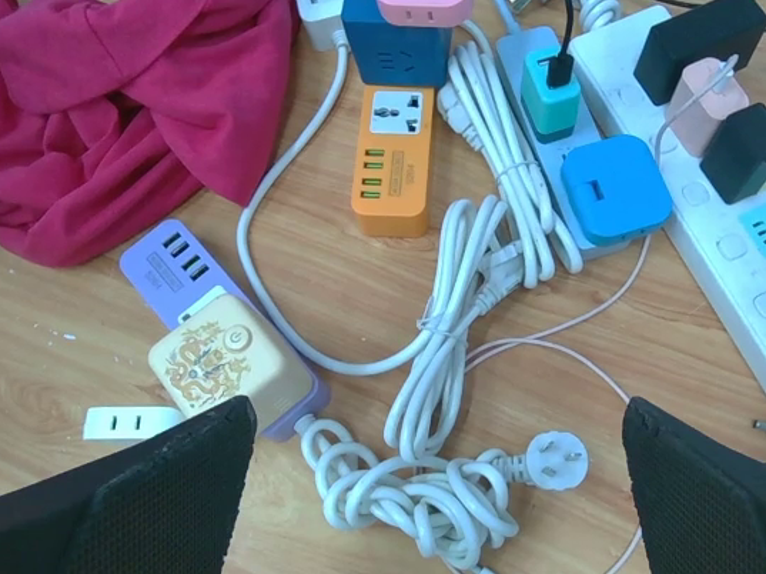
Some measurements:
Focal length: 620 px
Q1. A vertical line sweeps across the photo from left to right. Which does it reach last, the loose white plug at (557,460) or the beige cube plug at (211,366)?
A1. The loose white plug.

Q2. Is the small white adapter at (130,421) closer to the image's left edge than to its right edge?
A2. Yes.

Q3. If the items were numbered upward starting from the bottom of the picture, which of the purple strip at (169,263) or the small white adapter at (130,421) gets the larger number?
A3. The purple strip.

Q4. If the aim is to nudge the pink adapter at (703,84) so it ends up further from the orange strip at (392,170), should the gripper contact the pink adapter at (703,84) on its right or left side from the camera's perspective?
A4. Left.

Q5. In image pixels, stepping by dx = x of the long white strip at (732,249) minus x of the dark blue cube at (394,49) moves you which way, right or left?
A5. Right.

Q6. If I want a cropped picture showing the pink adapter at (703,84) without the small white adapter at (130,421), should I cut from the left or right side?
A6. Left.

